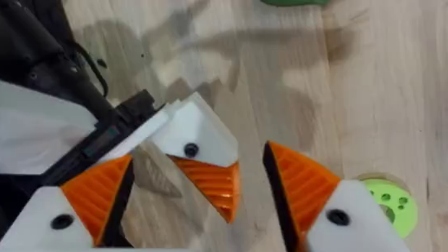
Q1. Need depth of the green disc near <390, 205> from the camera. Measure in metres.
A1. Approx. 0.352 metres.

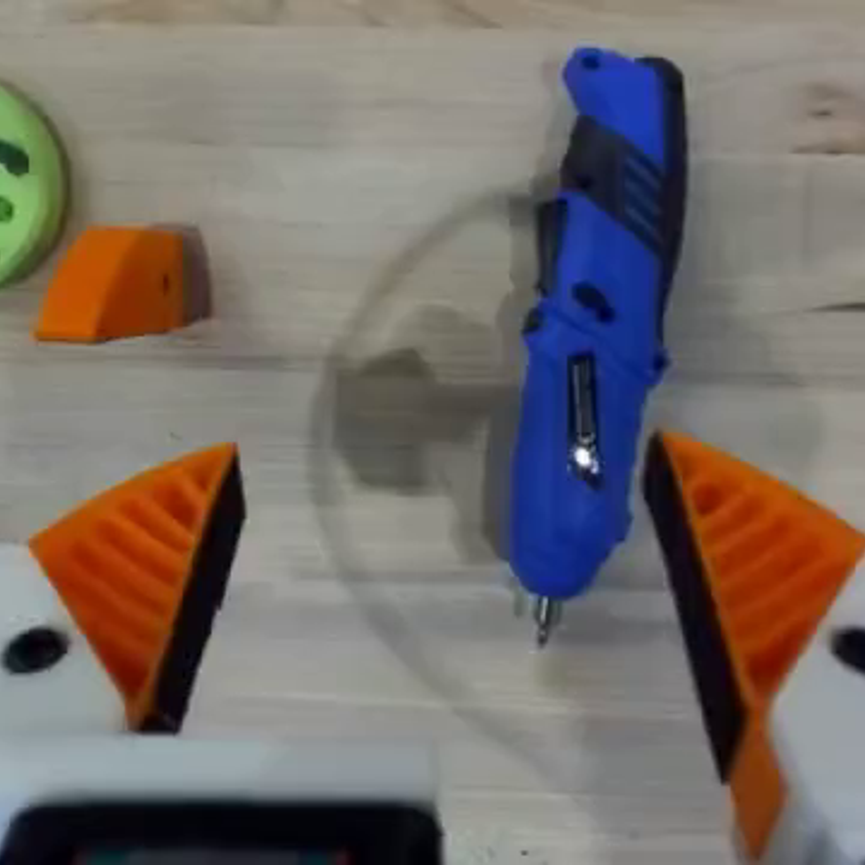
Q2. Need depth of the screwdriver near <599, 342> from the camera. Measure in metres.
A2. Approx. 0.318 metres.

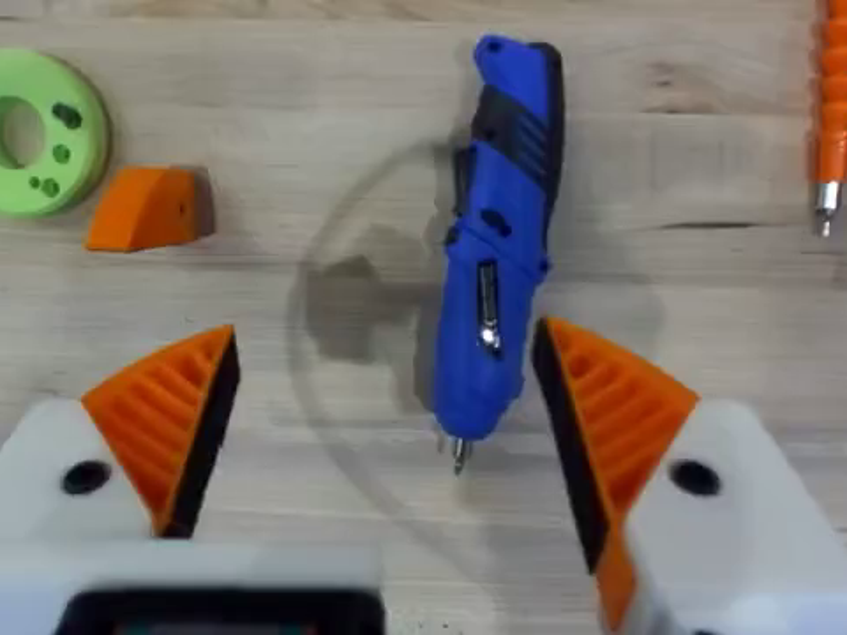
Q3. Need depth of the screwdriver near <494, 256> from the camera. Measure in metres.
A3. Approx. 0.319 metres.

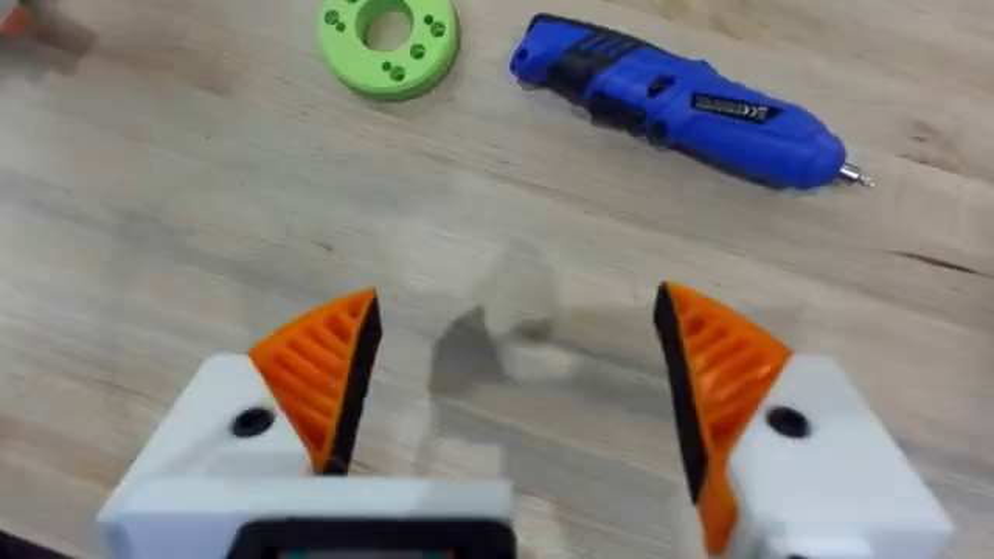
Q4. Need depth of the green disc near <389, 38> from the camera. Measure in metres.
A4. Approx. 0.381 metres.

